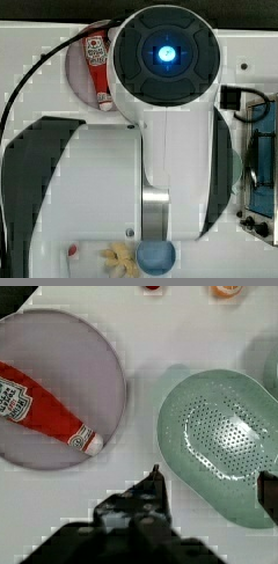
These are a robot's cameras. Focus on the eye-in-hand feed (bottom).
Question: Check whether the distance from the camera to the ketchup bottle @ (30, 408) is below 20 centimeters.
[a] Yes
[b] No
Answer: [b]

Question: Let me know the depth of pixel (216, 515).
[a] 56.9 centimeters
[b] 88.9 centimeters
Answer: [a]

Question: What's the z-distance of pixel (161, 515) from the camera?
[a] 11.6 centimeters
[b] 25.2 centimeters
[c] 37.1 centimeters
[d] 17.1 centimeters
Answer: [a]

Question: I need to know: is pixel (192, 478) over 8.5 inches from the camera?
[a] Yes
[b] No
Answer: [a]

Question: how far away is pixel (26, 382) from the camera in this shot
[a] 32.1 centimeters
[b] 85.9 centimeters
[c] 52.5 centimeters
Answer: [c]

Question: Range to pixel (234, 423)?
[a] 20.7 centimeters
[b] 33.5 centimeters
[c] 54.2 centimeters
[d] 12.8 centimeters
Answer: [c]

